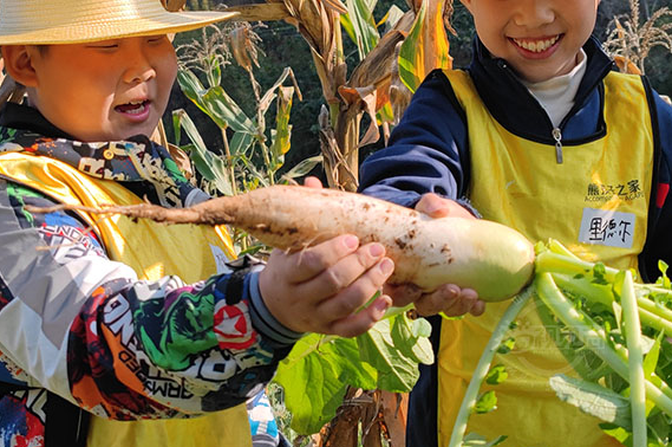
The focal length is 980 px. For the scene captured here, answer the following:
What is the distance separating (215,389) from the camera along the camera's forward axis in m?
1.13

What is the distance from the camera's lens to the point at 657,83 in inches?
789

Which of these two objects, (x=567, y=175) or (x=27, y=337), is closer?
(x=27, y=337)

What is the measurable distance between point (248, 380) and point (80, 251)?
0.30m

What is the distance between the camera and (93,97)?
150cm

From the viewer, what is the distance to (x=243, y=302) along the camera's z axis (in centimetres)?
108

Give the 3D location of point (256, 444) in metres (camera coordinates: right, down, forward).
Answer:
(-0.14, 0.38, 1.70)

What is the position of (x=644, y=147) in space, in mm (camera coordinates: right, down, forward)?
(540, -134, 1747)

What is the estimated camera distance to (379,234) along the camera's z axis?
1212mm

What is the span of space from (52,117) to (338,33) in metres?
0.92

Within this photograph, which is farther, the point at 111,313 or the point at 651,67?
the point at 651,67

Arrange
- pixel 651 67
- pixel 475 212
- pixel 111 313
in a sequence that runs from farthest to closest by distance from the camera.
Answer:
1. pixel 651 67
2. pixel 475 212
3. pixel 111 313

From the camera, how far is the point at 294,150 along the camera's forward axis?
2079 centimetres

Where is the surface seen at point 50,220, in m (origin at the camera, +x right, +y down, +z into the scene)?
(-0.38, 0.00, 1.29)

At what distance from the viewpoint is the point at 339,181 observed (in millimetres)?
2293

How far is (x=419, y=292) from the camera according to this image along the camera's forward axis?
4.05 feet

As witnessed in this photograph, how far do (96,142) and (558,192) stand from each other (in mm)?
777

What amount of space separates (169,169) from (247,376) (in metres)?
0.54

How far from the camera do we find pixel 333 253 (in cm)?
104

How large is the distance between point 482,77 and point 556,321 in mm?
642

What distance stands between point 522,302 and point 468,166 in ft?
1.75

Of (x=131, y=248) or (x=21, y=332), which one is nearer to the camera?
(x=21, y=332)

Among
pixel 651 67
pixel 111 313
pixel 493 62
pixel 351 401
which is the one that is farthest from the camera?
pixel 651 67
